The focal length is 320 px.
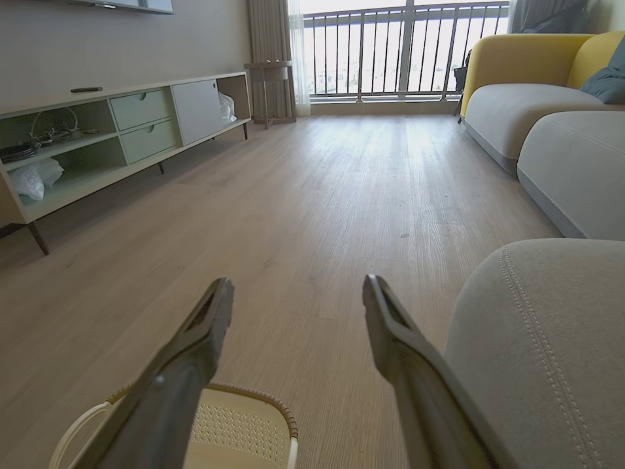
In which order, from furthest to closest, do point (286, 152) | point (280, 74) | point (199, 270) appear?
point (280, 74) → point (286, 152) → point (199, 270)

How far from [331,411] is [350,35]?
331.2 cm

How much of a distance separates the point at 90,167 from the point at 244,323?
1.140m

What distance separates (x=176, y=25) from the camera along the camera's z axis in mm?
2043

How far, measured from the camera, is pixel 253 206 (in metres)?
1.404

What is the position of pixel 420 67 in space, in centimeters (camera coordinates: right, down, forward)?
(102.1, -157.5, 309.4)

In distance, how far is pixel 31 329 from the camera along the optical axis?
0.792 meters

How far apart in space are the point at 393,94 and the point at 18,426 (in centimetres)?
347.6

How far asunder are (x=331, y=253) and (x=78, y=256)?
893 millimetres

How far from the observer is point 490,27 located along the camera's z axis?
2828 mm

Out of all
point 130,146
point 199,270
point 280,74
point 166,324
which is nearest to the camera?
point 166,324

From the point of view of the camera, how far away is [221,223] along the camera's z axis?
1276 mm

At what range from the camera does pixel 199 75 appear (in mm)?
2334

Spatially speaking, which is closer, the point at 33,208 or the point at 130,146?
the point at 33,208

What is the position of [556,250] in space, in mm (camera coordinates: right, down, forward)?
(302, 20, 413)

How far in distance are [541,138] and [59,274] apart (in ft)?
5.715

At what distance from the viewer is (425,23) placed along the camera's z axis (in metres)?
2.909

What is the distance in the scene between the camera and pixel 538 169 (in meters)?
1.211

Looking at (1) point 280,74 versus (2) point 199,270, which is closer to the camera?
(2) point 199,270

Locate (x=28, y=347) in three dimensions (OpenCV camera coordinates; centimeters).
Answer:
(-69.2, 27.5, 73.7)

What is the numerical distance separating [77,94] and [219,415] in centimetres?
138.3

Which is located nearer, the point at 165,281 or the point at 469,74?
the point at 165,281

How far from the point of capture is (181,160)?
2129 mm
